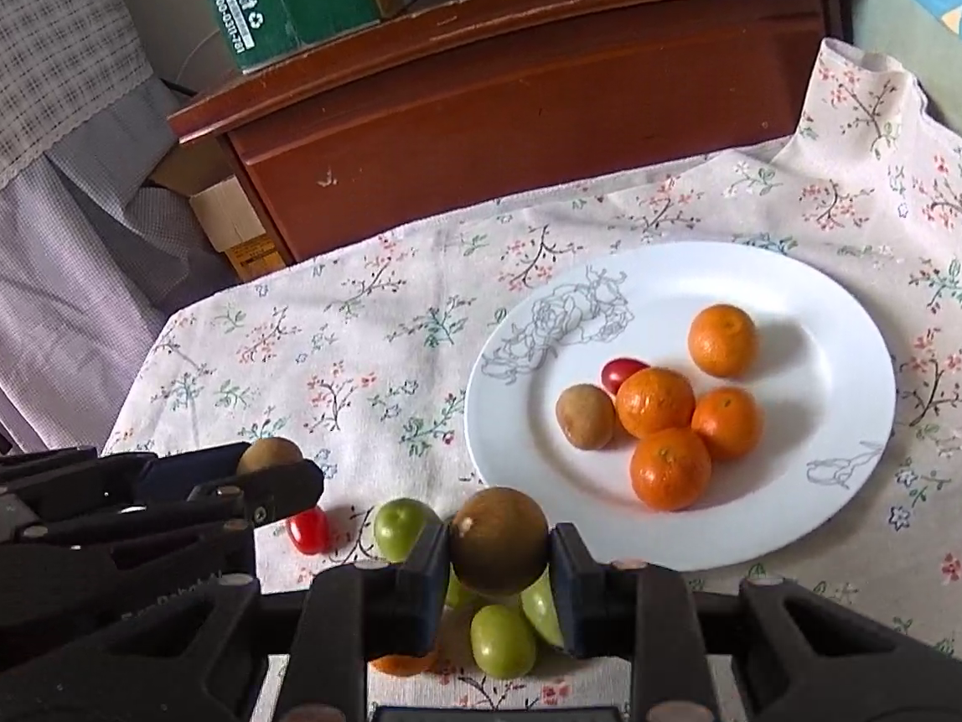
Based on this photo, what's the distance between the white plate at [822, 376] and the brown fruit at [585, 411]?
11.5cm
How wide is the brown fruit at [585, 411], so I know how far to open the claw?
2.6cm
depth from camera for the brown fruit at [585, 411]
26.6cm
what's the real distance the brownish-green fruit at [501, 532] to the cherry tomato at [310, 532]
18.1cm
